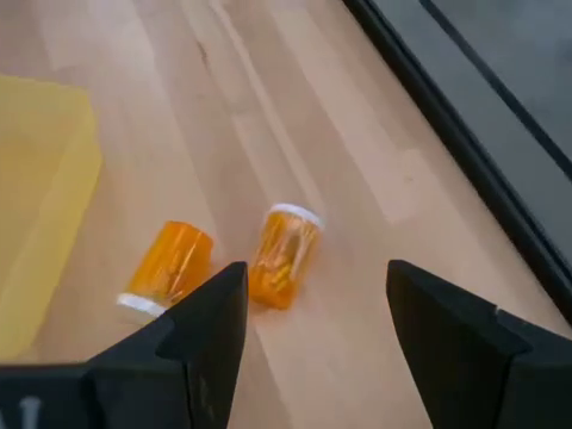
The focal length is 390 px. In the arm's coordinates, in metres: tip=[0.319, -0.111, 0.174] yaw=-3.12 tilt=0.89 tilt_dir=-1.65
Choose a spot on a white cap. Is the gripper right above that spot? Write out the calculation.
White cap: at (283, 207)
Where the gripper would land: (270, 372)
Error right in the image ≈ 0.003 m
Error up in the image ≈ 0.109 m
Image right, in the arm's axes = (cos(yaw), sin(yaw)) = (cos(-3.12), sin(-3.12)) = (-1.000, -0.022)
Image up, in the arm's axes = (-sin(yaw), cos(yaw)) = (0.022, -1.000)
Move = error right × image right + error up × image up = 0.003 × (-1.000, -0.022) + 0.109 × (0.022, -1.000) = (-0.001, -0.109) m
Goal = tip + move = (0.319, -0.111) + (-0.001, -0.109) = (0.318, -0.220) m
Distance to move = √((-0.001)² + (-0.109)²) = 0.109 m
Lined up (within 0.02 m)? 0.109 ≥ 0.02, so no
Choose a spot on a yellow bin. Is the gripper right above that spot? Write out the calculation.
Yellow bin: at (5, 156)
Where the gripper would land: (270, 372)
Error right in the image ≈ -0.223 m
Error up in the image ≈ 0.158 m
Image right, in the arm's axes = (cos(yaw), sin(yaw)) = (cos(-3.12), sin(-3.12)) = (-1.000, -0.022)
Image up, in the arm's axes = (-sin(yaw), cos(yaw)) = (0.022, -1.000)
Move = error right × image right + error up × image up = -0.223 × (-1.000, -0.022) + 0.158 × (0.022, -1.000) = (0.226, -0.153) m
Goal = tip + move = (0.319, -0.111) + (0.226, -0.153) = (0.545, -0.264) m
Distance to move = √(0.226² + (-0.153)²) = 0.273 m
Lined up (within 0.02 m)? 0.273 ≥ 0.02, so no
